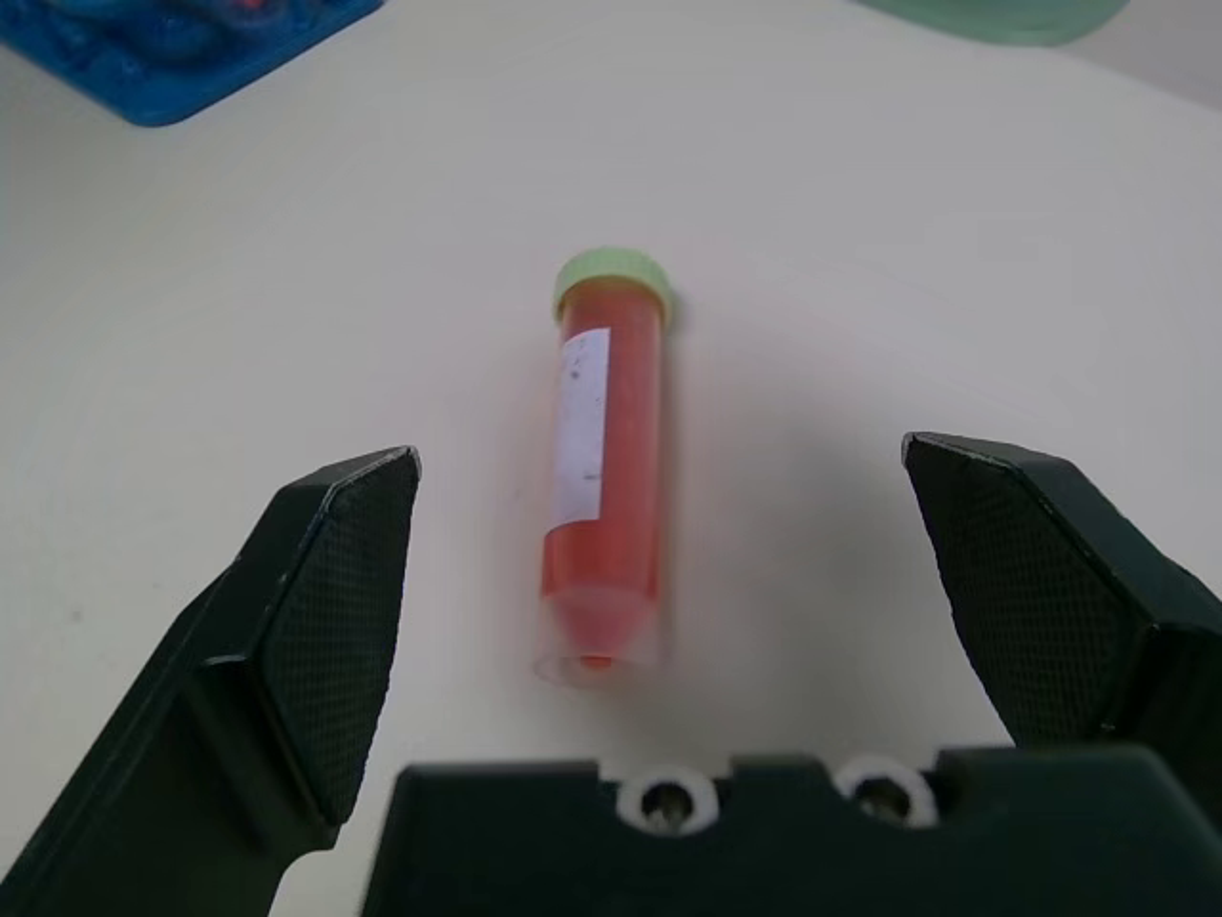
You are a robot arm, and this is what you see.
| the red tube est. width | 24mm |
